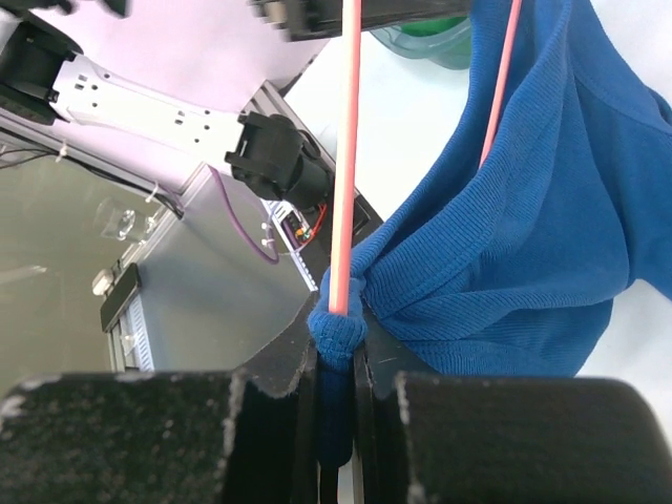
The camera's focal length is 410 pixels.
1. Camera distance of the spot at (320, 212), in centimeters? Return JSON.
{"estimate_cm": 55.3}
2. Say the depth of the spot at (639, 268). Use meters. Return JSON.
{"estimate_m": 0.281}
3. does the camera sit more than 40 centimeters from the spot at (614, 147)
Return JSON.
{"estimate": false}
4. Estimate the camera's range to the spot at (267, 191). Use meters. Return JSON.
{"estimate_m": 0.483}
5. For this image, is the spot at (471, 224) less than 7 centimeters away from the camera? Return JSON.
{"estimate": false}
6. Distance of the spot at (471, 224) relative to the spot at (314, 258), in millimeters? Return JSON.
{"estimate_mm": 391}
